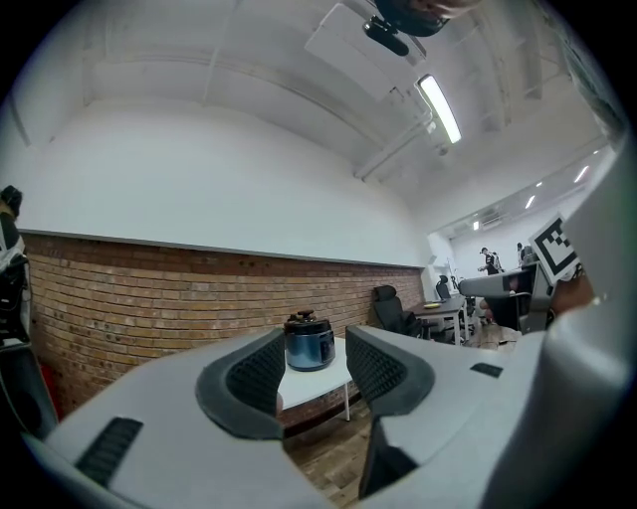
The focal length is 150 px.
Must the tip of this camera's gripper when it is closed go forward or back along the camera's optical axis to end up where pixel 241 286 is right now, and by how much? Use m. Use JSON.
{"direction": "forward", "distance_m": 0.828}

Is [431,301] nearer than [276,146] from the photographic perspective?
No

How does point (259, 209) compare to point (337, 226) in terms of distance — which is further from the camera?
point (337, 226)

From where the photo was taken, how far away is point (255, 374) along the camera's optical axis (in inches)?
2.45

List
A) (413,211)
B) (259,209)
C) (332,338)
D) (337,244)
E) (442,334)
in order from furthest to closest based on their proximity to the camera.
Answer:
(413,211), (442,334), (337,244), (259,209), (332,338)

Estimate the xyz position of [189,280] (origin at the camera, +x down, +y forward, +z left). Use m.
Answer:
(0.169, 0.765, 0.768)

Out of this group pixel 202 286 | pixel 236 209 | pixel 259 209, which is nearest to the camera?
pixel 202 286

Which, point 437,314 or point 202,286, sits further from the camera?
point 437,314

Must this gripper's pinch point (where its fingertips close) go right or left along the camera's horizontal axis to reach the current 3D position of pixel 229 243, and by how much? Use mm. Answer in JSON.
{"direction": "left", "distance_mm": 532}

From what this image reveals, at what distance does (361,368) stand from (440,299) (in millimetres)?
3592

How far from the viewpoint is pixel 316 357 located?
593 millimetres

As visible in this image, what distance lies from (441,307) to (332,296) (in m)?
1.626

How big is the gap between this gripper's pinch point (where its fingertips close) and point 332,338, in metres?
0.677

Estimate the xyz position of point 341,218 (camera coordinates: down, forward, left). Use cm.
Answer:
(-37.6, 156.2, -28.9)

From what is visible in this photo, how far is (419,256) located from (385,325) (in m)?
2.012

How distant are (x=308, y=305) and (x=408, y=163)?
9.632 ft

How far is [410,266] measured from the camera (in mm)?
2320

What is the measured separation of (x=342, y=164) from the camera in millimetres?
2031

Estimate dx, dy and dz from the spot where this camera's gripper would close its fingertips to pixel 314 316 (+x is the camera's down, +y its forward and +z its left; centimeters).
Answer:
(28.2, 65.3, 1.1)

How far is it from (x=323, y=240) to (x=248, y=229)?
24.99 inches

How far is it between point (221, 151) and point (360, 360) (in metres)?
1.524

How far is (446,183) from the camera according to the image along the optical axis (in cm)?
239.0

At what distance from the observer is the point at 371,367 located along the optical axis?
0.066 m

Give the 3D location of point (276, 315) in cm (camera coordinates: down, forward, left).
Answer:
(43.9, 99.9, 27.0)

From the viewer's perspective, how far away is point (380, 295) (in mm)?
1555

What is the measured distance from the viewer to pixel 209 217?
32.47 inches

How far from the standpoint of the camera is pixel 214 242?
0.805 metres
